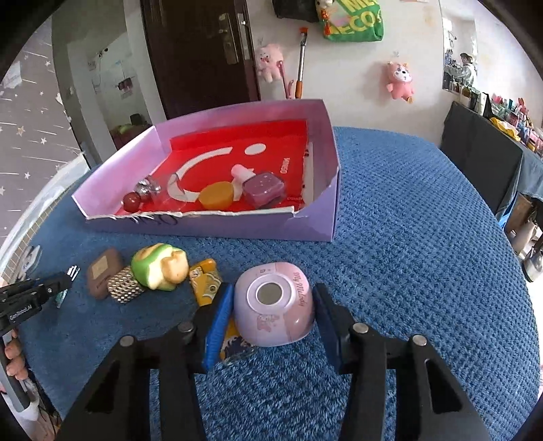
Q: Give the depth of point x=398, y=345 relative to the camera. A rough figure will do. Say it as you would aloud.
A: Seven centimetres.
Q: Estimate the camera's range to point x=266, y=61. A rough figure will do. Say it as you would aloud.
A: Eighty-one centimetres.
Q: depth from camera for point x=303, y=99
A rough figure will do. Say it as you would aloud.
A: Twenty-six centimetres.
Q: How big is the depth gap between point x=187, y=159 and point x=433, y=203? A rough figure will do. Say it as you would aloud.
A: Thirteen centimetres.
